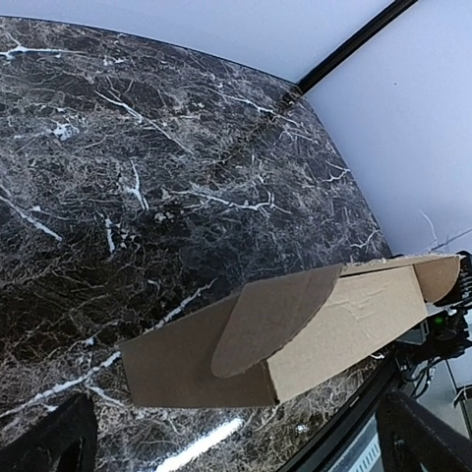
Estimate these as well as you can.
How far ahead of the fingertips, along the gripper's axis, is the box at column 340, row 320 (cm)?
10.3 centimeters

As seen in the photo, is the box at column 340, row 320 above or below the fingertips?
Above

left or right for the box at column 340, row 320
Right

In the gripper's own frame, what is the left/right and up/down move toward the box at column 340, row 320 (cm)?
Right by 6.5 centimeters / down by 4.4 centimeters

